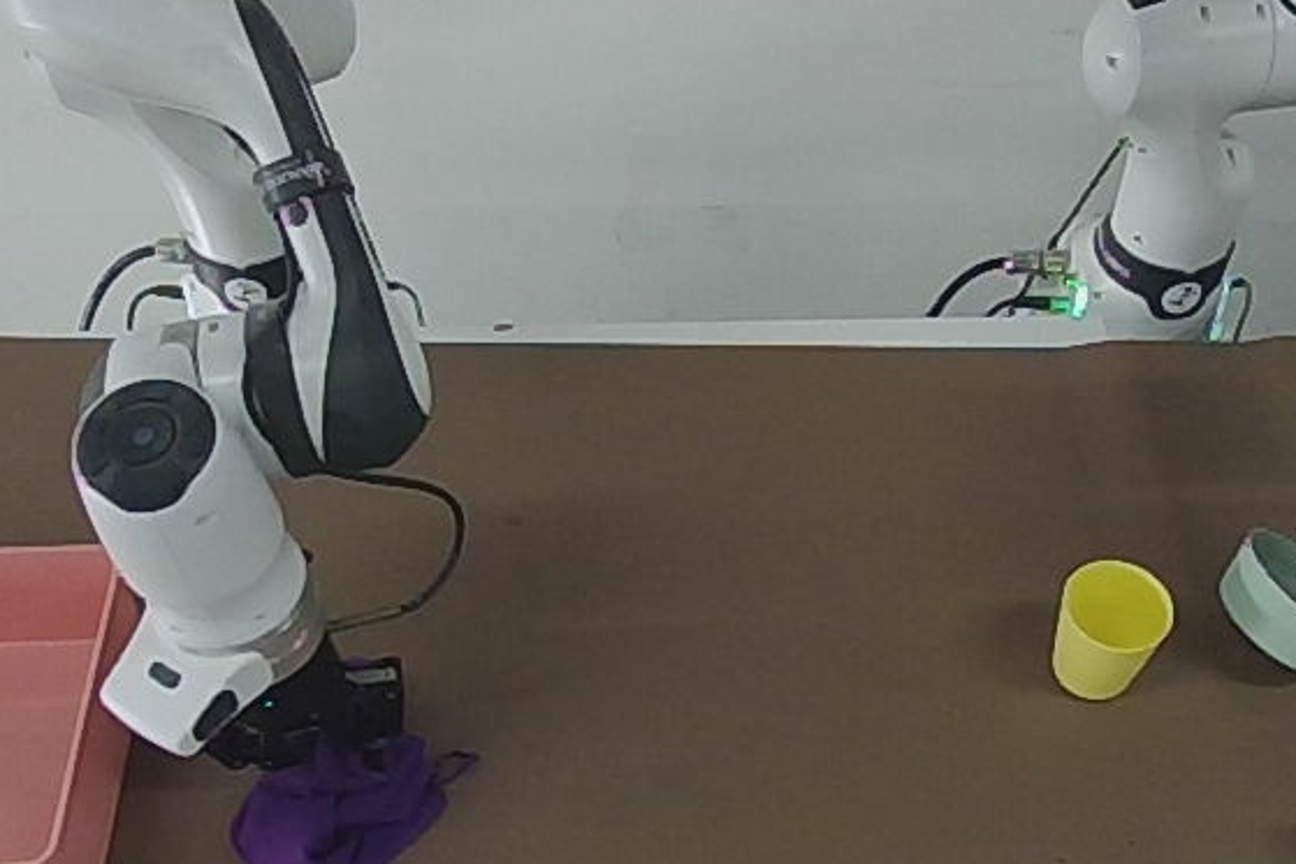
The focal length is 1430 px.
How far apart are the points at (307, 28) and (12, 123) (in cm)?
85.7
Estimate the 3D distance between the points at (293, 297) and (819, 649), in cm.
46.7
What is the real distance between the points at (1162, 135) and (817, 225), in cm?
80.8
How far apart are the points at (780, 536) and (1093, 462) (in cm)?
27.3
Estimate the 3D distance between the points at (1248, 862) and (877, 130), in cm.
116.0
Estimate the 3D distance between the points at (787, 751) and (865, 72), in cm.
106.8
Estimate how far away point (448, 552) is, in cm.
110.9
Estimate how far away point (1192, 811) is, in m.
0.985
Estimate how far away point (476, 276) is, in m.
1.960
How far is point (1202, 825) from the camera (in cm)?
97.7
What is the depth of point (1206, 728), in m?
1.019
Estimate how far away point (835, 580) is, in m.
1.100
